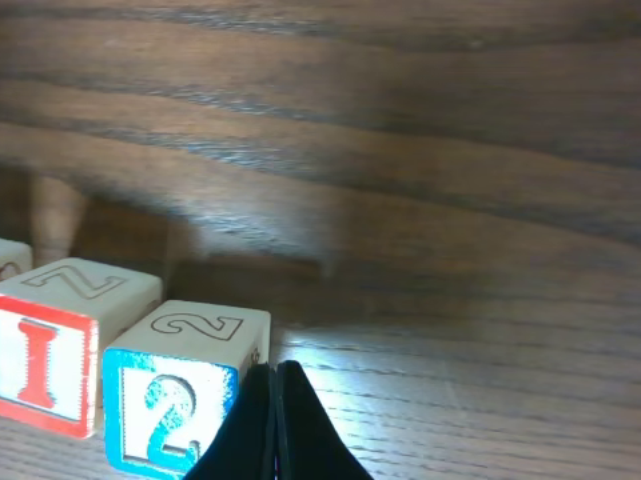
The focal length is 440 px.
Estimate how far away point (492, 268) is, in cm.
9.8
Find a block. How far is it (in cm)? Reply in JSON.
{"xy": [55, 312], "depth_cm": 8.9}
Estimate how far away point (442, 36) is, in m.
0.091
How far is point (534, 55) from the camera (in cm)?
8.8
